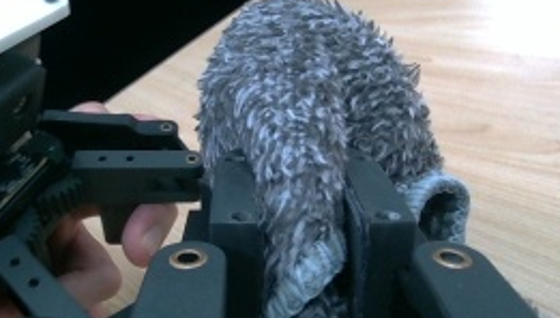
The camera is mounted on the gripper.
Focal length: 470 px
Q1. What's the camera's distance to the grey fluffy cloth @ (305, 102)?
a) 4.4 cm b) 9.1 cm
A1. b)

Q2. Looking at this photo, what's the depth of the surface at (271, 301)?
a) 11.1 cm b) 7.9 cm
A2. b)

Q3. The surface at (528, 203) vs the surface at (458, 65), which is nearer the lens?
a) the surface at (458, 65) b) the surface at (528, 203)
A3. b)

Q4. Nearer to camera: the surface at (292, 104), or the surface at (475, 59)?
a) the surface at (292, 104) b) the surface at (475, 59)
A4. a)

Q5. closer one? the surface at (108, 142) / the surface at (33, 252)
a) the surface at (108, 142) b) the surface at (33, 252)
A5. b)

